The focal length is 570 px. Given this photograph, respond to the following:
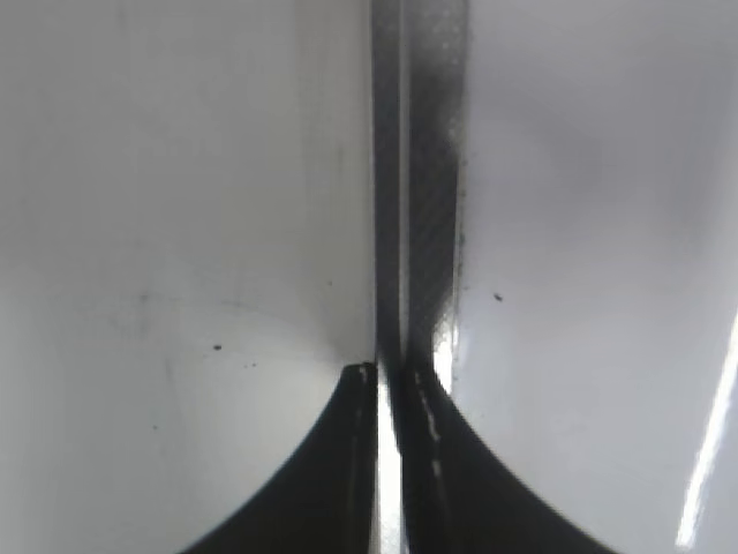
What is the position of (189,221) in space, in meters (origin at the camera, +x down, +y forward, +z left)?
(-0.008, 0.116, 0.037)

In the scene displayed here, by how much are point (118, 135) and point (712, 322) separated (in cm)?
12.8

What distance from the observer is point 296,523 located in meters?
0.067

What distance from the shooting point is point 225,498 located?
0.481 ft

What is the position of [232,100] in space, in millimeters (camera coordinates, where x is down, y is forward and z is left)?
(-29, 106, 25)

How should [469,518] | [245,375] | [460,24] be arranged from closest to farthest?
[469,518] < [460,24] < [245,375]

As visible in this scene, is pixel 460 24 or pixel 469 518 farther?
pixel 460 24

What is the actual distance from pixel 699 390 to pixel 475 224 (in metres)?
0.067

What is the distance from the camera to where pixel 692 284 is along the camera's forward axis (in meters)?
0.119

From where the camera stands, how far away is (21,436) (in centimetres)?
13.9

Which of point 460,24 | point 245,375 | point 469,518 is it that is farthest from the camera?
point 245,375

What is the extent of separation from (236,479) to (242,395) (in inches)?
1.04

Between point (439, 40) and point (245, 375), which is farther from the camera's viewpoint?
point (245, 375)

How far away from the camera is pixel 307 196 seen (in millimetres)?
113

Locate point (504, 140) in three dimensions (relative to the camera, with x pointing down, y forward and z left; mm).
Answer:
(-22, 107, -25)

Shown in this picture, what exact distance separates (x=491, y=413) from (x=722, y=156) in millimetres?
72

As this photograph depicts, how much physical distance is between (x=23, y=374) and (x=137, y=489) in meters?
0.041

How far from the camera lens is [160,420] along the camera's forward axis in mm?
136

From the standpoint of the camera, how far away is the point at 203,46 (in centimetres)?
10.2

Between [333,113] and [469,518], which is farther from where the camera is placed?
[333,113]

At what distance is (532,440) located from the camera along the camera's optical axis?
0.136m

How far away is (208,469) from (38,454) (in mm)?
42

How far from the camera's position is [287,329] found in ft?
0.413
